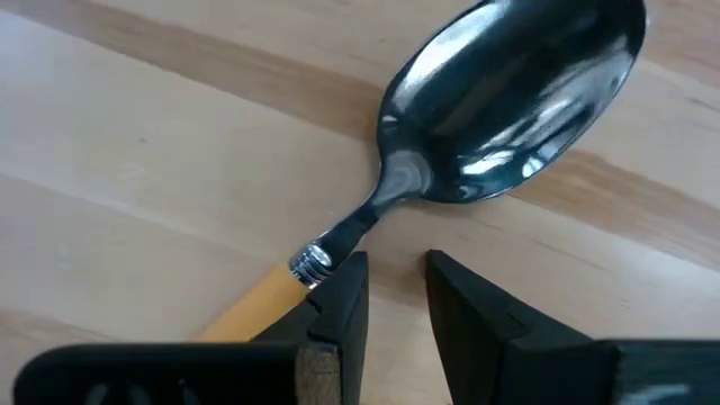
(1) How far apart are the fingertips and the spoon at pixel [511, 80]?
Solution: 58 mm
